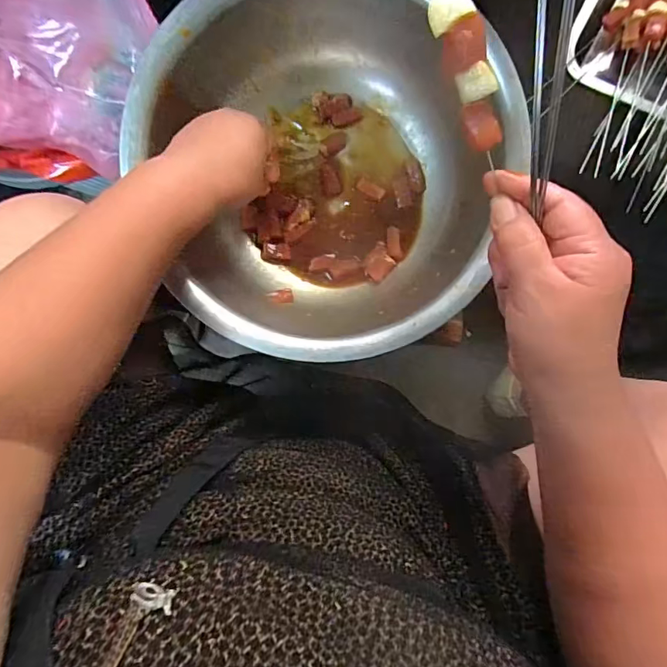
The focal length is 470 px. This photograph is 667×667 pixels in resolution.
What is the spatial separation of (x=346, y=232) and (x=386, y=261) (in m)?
0.052

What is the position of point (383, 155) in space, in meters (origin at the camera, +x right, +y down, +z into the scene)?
(0.051, -0.182, 0.466)

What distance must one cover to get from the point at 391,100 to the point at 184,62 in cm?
19.4

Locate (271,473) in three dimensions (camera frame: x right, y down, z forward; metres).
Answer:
(-0.048, 0.109, 0.374)

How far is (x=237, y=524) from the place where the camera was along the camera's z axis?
314 millimetres

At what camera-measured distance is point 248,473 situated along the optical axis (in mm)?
368

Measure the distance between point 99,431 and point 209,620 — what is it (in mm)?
210

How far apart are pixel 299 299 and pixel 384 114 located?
0.682 feet

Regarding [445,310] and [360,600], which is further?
[445,310]

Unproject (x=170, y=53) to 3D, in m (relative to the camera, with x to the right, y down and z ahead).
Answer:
(-0.130, -0.224, 0.371)

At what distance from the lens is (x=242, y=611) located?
0.204 meters

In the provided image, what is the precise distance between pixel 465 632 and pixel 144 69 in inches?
17.20

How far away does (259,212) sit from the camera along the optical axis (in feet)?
1.548

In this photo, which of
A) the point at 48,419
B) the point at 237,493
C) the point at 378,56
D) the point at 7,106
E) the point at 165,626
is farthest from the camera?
the point at 7,106

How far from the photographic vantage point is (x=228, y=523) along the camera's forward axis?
1.027 feet

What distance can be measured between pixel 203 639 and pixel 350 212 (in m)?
0.379

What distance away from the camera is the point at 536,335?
0.243m

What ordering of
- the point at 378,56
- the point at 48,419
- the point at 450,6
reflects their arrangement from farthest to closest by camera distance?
the point at 378,56
the point at 48,419
the point at 450,6

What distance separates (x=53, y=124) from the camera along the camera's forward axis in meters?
0.592

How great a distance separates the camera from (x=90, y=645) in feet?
0.616

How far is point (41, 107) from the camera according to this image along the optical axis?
0.582 meters

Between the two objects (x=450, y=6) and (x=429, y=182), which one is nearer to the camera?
(x=450, y=6)

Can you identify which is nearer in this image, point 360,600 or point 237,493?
point 360,600
